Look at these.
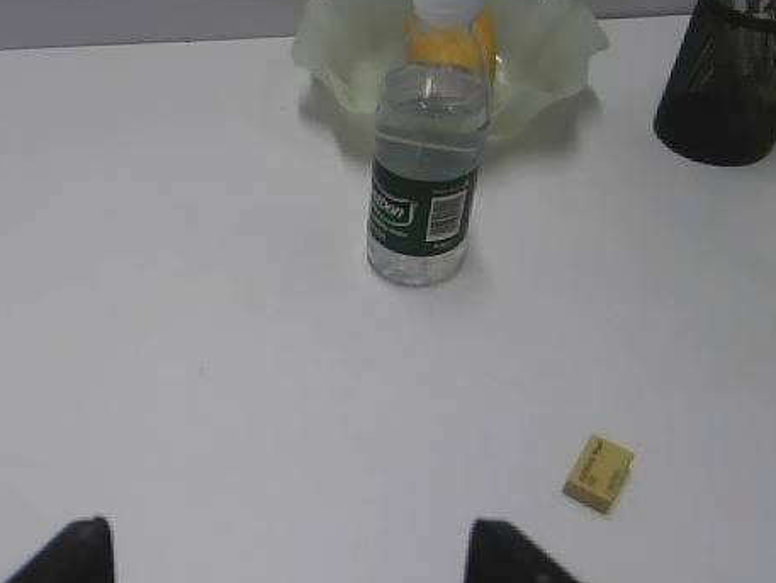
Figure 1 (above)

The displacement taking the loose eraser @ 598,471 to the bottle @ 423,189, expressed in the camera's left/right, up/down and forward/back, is 7 cm left, 14 cm up and 5 cm forward.
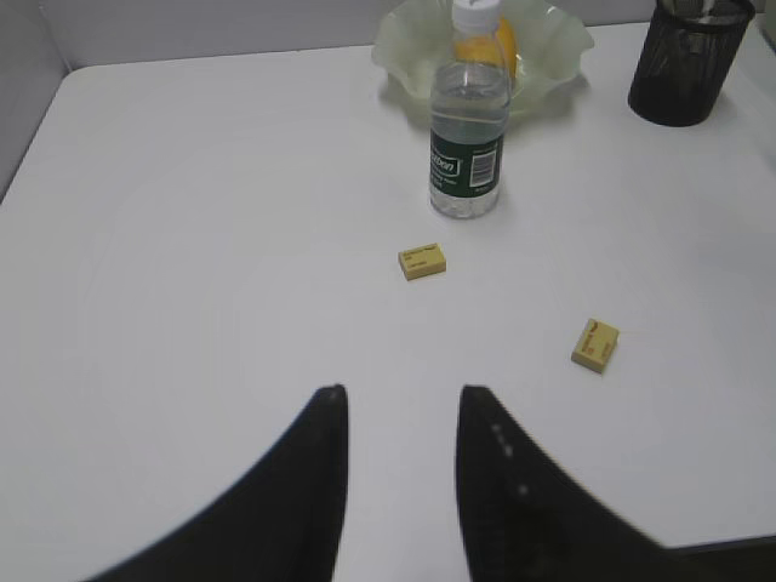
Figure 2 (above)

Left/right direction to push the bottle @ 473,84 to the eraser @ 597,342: right.
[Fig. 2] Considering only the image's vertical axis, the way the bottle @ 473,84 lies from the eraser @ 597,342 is up.
